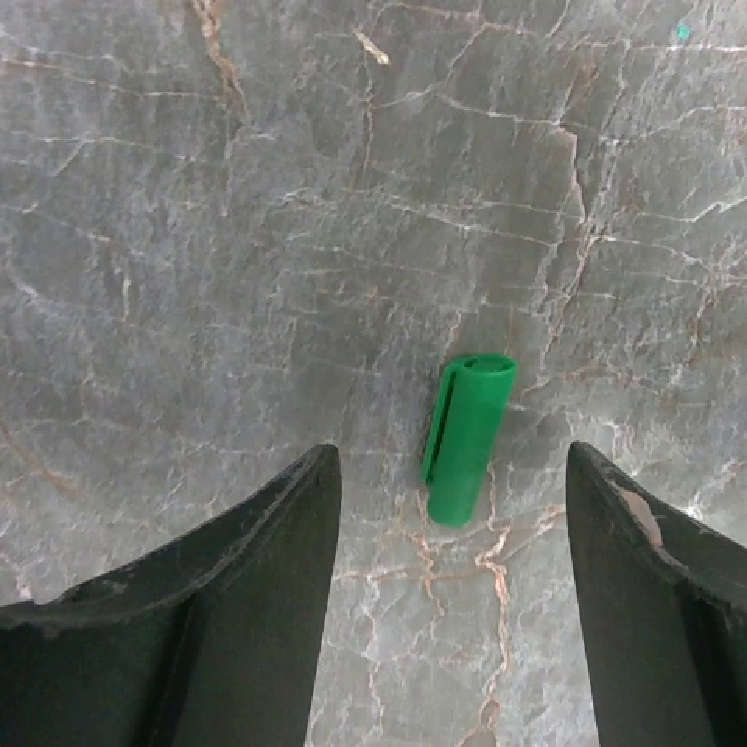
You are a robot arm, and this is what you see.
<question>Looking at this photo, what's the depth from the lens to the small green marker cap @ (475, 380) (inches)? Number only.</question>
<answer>5.5</answer>
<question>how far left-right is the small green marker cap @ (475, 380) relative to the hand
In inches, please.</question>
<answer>right: 0.2</answer>
